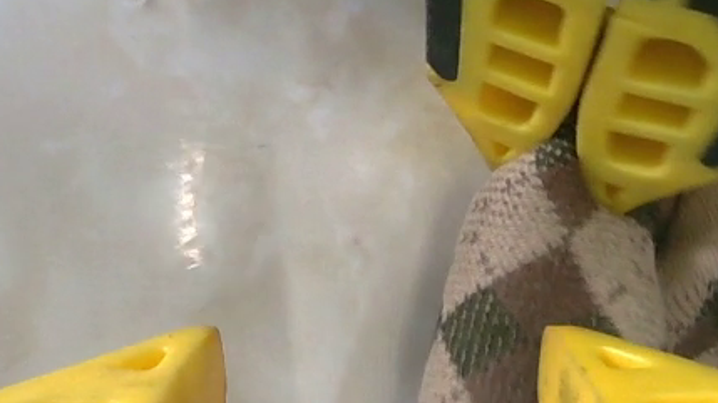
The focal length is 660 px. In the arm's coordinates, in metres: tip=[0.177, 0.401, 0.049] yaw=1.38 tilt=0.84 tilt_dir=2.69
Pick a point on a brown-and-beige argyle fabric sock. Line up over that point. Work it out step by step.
Brown-and-beige argyle fabric sock: at (707, 281)
Spot straight below the gripper: (327, 359)
Gap right in the image ≈ 0.076 m
Gap up in the image ≈ 0.015 m
Image right, in the arm's axes = (cos(yaw), sin(yaw)) = (cos(1.38), sin(1.38)) = (0.190, 0.982)
Image up, in the arm's axes = (-sin(yaw), cos(yaw)) = (-0.982, 0.190)
Move = gap right × image right + gap up × image up = 0.076 × (0.190, 0.982) + 0.015 × (-0.982, 0.190) = (0.000, 0.077) m
Target = tip + move = (0.177, 0.401) + (0.000, 0.077) = (0.177, 0.478) m
Length of the move = √(0.000² + 0.077²) = 0.077 m
Lined up to begin with (within 0.02 m)? 0.077 ≥ 0.02, so no
